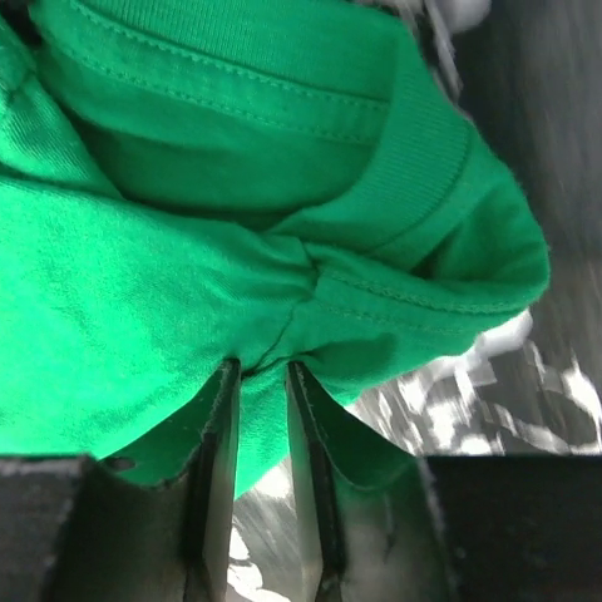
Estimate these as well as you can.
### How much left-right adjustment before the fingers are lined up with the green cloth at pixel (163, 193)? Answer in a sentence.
The left-right offset of the green cloth at pixel (163, 193) with respect to the end effector is 2.5cm to the left.

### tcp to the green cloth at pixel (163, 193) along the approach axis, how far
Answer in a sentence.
Only counting the approach direction, the green cloth at pixel (163, 193) is forward of the fingertip plane by 2.4cm.

